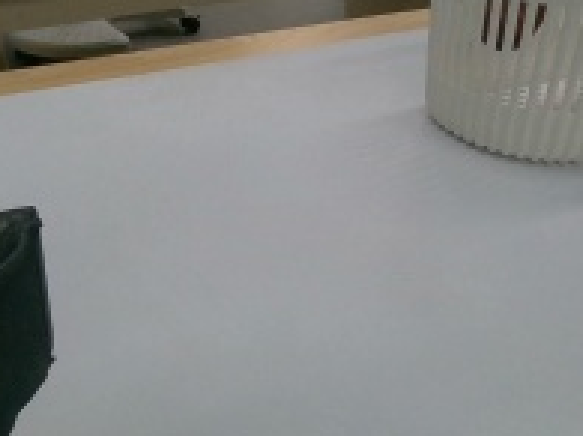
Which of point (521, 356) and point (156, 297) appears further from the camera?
point (156, 297)

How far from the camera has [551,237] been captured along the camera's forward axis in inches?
11.02

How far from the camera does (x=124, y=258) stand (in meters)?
0.270

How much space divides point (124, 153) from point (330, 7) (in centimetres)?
140.1

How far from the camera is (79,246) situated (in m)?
0.276

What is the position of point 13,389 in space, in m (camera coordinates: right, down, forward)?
(-0.035, 0.022, 0.082)

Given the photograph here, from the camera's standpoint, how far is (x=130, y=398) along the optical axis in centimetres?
21.2

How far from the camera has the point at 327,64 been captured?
1.440 feet

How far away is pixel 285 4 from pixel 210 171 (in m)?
1.440

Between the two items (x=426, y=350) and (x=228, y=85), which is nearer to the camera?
(x=426, y=350)

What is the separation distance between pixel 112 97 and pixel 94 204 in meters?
0.117

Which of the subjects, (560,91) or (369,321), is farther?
(560,91)

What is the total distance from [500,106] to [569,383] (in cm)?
14.9

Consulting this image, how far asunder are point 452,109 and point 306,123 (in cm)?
8.1

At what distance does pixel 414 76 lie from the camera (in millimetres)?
419

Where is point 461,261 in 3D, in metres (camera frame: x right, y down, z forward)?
(0.070, 0.018, 0.268)

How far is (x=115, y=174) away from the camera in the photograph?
32.4 centimetres

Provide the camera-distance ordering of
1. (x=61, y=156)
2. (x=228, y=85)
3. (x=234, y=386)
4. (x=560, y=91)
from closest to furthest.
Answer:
1. (x=234, y=386)
2. (x=560, y=91)
3. (x=61, y=156)
4. (x=228, y=85)

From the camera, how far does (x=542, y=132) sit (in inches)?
12.42

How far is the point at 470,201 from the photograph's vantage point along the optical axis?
11.91 inches

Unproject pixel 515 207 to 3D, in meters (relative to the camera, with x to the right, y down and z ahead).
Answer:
(0.103, -0.005, 0.299)

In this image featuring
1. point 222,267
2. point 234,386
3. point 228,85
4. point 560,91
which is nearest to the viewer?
point 234,386

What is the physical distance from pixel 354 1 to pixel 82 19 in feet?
2.202
